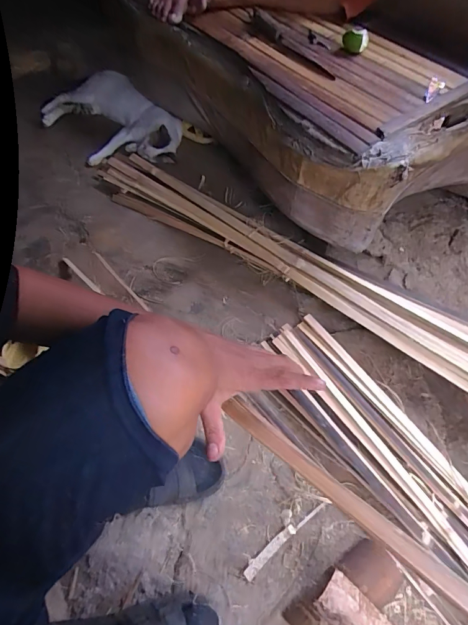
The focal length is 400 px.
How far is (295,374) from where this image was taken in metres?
0.443

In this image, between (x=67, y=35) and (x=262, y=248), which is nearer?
(x=262, y=248)

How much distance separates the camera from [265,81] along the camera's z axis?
2.699 ft

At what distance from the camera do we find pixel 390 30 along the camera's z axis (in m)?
1.037

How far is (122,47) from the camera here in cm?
113.0

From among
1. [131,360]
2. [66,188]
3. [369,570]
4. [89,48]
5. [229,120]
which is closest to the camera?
[131,360]

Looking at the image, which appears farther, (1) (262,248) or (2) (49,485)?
(1) (262,248)

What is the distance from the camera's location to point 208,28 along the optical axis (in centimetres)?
93.8

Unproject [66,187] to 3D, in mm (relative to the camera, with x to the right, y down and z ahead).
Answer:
(-458, -342, 1084)

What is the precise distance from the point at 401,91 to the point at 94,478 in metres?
0.926

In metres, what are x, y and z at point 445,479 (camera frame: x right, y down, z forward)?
(0.387, 0.304, 0.725)

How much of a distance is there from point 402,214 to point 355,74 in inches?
16.23

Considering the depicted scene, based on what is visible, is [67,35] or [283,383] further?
[67,35]

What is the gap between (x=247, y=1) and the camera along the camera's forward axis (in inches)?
38.30

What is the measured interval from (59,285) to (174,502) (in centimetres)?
42.2

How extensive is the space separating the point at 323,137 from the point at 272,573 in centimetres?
76.3

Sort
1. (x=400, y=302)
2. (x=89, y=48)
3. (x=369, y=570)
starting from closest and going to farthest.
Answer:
(x=369, y=570), (x=400, y=302), (x=89, y=48)

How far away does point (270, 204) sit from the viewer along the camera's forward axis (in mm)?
1015

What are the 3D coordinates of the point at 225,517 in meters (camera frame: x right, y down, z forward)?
(-0.014, 0.350, 0.677)

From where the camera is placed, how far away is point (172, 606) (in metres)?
0.581

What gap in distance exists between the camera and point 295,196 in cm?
87.6

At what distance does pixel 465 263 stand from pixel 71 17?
54.75 inches

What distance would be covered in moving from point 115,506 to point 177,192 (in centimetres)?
82.4
